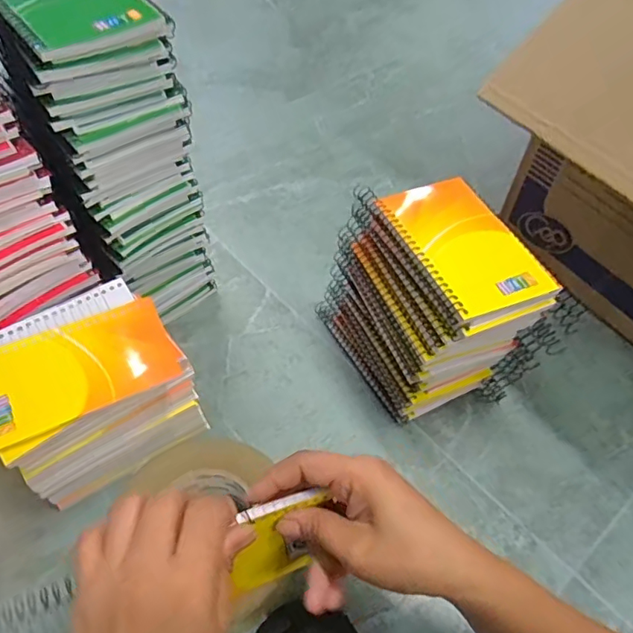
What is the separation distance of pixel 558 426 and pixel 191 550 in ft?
1.232

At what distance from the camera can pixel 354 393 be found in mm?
493

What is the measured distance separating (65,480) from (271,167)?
464mm

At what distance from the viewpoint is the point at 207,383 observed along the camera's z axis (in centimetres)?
50.0

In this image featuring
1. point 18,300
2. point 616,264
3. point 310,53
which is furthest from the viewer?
point 310,53

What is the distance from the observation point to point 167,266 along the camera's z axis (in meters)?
0.503

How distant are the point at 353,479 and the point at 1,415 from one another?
0.777 feet

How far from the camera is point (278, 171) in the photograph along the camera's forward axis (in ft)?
2.295

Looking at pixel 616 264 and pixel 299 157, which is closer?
pixel 616 264

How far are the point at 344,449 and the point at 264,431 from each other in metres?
0.073

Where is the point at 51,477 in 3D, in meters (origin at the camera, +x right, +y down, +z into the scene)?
(-0.195, 0.119, 0.389)

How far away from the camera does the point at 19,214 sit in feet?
1.197

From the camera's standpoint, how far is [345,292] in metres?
0.497

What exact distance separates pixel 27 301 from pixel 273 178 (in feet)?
1.212

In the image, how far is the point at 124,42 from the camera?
34.0 cm

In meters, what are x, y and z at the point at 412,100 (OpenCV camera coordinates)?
(0.150, -0.336, 0.821)

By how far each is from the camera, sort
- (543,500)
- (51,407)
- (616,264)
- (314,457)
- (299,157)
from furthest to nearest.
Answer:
(299,157) > (616,264) > (543,500) > (51,407) > (314,457)

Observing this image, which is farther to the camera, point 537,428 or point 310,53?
point 310,53

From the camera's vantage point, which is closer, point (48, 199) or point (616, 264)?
point (48, 199)

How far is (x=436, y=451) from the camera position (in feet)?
1.518

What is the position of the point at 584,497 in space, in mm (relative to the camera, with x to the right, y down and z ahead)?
(227, 153, 446)

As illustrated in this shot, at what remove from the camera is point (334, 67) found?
0.895 metres

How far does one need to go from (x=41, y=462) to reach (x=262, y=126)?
1.841 feet
